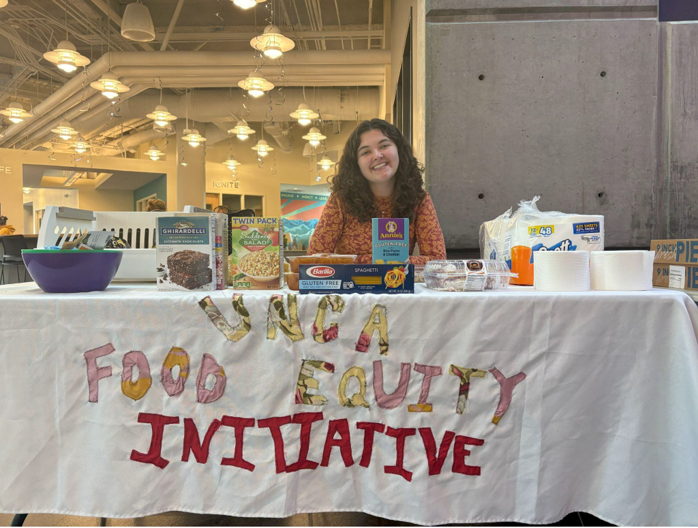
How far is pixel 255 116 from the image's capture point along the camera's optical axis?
8.80m

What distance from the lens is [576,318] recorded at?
1.18 meters

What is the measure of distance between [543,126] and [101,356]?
2462 mm

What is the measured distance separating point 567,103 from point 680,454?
1.97 meters

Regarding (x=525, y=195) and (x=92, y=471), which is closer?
(x=92, y=471)

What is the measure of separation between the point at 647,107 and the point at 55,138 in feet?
42.1

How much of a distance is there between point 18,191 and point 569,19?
43.9 ft

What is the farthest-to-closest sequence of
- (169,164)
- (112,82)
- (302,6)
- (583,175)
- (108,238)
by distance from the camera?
(169,164)
(302,6)
(112,82)
(583,175)
(108,238)

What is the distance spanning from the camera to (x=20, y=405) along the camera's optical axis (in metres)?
1.18

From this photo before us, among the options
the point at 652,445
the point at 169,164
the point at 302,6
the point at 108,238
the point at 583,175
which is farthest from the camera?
the point at 169,164

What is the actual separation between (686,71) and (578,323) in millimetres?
2133

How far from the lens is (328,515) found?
5.16ft

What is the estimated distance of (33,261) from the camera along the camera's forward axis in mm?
1251

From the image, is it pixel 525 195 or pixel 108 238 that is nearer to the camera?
pixel 108 238

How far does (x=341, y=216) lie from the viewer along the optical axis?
204 cm

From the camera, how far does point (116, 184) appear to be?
49.0ft

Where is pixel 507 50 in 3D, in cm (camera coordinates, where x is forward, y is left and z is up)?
(244, -92, 124)

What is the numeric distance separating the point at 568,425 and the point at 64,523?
1722mm

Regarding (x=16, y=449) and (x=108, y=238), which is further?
(x=108, y=238)

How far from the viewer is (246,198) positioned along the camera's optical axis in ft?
43.4

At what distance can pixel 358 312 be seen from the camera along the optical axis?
3.85 ft

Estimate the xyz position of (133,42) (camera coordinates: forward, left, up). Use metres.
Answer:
(7.59, 3.88, 3.99)

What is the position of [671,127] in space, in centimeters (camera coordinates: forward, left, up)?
(239, -182, 77)
